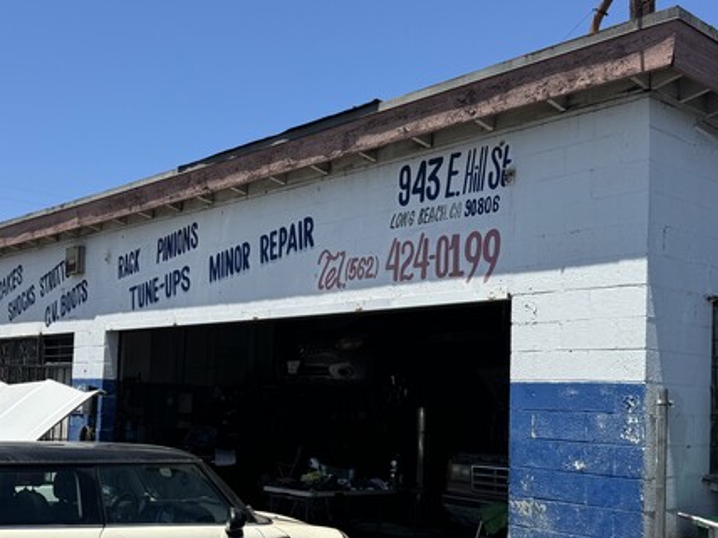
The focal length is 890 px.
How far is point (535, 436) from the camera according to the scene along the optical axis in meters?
7.03

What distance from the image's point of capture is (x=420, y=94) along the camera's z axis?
812cm

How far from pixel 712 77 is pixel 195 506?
16.1 feet

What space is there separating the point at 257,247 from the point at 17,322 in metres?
5.92

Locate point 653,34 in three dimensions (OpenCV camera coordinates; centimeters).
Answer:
(208, -165, 663)

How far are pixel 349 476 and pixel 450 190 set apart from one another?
554 cm

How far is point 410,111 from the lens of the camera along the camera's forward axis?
817cm

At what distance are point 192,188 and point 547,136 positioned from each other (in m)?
4.62

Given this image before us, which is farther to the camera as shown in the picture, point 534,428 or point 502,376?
point 502,376

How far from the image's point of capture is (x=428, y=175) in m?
8.23

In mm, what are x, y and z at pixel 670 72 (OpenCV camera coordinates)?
(2212, -1389, 6662)

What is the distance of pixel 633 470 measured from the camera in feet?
20.9

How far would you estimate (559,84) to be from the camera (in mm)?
7106

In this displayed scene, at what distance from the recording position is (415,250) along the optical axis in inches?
322

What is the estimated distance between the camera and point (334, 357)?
14.2 metres

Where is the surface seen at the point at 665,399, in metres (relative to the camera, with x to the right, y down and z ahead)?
(2.20, 0.95, 6.51)

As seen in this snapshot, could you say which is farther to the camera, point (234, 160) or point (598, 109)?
point (234, 160)

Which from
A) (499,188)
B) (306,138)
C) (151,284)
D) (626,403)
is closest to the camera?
(626,403)

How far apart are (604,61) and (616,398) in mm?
2488

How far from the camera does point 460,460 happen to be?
11755 millimetres

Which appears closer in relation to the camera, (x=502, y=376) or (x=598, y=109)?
(x=598, y=109)

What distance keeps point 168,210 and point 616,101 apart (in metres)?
6.00

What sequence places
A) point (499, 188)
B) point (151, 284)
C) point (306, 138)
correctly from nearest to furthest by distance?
point (499, 188) < point (306, 138) < point (151, 284)
